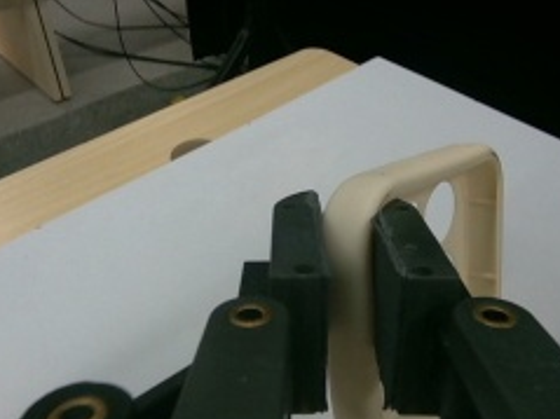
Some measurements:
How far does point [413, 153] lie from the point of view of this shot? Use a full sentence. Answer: Measured from the camera, point [413, 153] is 44cm away.
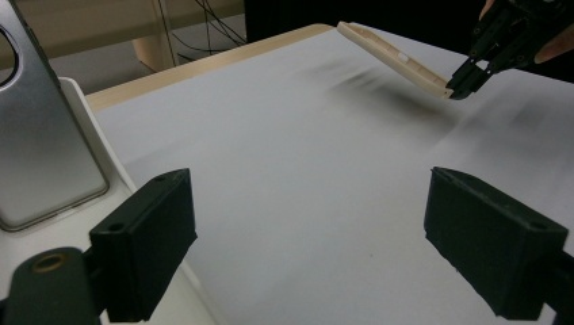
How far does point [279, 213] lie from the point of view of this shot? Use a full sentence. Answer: Measured from the camera, point [279, 213] is 25cm away.
